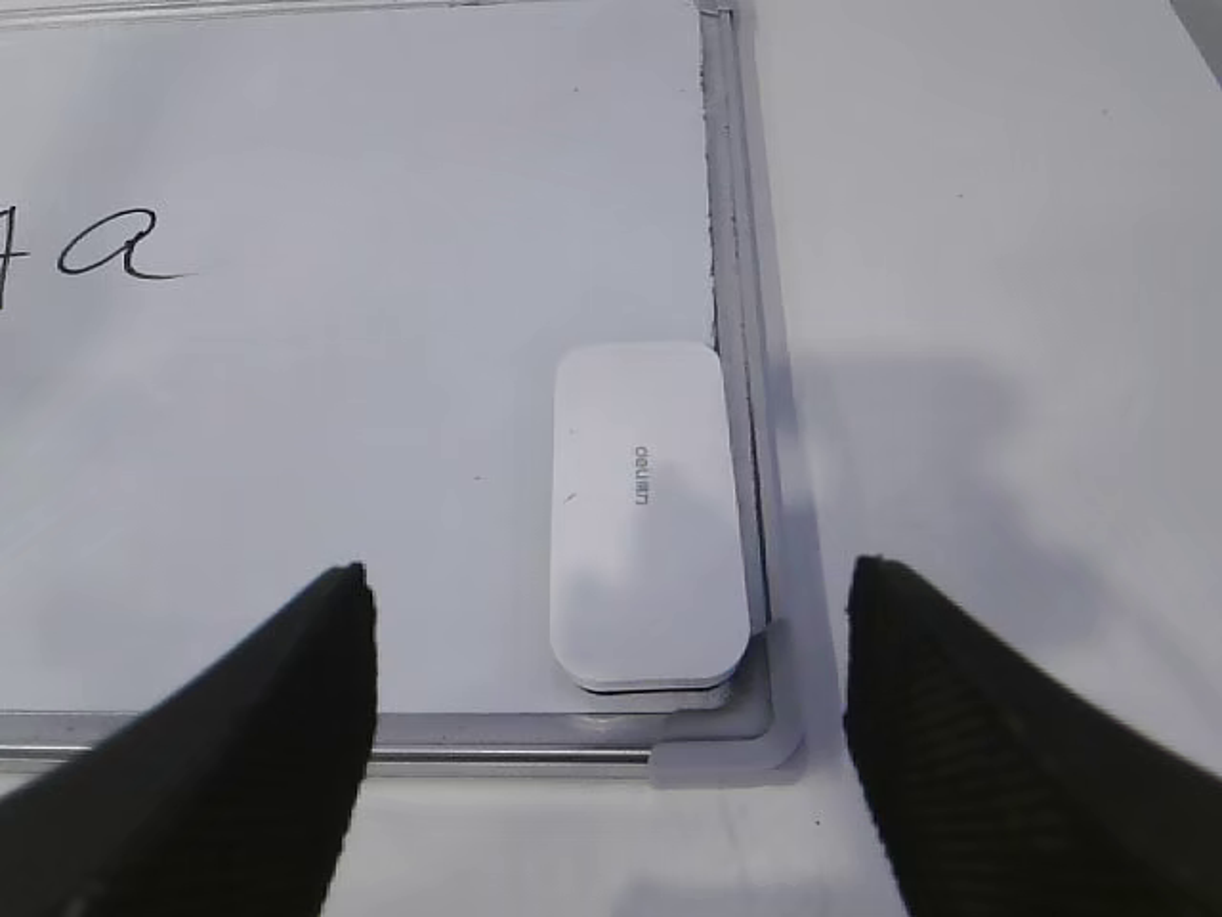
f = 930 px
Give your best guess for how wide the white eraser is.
roughly 6.2 centimeters
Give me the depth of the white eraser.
roughly 31.4 centimeters
